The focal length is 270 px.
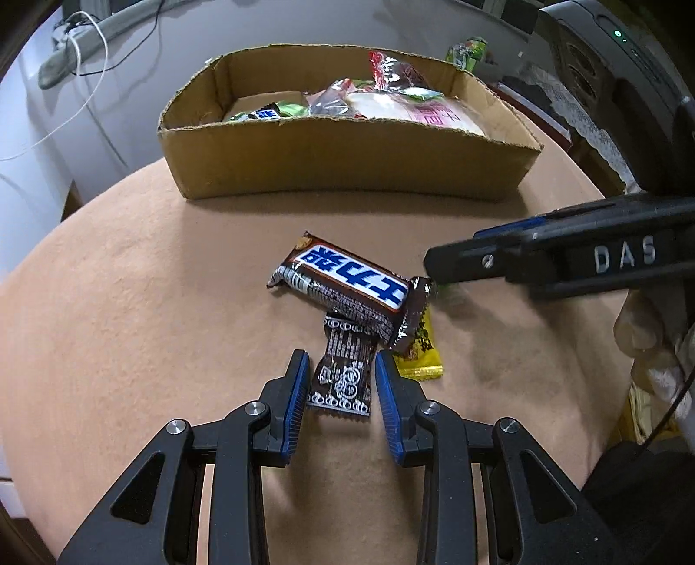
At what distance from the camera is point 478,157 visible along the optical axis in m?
0.14

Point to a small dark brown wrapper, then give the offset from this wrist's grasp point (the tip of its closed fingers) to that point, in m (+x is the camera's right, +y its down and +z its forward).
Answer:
[345,373], offset (0.002, 0.004, -0.015)

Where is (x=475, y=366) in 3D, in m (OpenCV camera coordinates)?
(0.072, 0.042, 0.129)

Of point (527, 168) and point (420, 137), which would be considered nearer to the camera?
point (420, 137)

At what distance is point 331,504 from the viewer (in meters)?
0.09

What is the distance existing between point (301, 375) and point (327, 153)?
11.3 cm

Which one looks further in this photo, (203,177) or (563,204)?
(563,204)

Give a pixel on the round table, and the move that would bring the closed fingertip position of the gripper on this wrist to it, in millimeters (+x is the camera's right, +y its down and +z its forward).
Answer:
[130,304], offset (-127, -25, -8)

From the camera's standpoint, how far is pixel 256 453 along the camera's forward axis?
0.06 metres

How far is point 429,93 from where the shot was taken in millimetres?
176

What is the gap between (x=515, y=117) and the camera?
152mm

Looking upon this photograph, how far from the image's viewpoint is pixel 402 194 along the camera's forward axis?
17.6cm

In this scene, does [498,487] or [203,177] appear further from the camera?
[203,177]

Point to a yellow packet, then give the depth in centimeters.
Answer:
[420,348], 12.3 centimeters

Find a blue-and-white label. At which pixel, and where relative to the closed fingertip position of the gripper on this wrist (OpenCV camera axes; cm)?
(352,274), offset (0.5, -4.1, -0.7)

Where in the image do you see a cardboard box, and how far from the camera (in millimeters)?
[347,161], 141 millimeters

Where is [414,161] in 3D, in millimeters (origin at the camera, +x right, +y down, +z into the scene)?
(43, -76, 142)

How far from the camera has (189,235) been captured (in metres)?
0.15

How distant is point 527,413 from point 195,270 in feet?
0.70

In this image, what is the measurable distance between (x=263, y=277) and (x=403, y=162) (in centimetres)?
10.5

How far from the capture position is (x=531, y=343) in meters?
0.14

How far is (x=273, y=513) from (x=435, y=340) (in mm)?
121
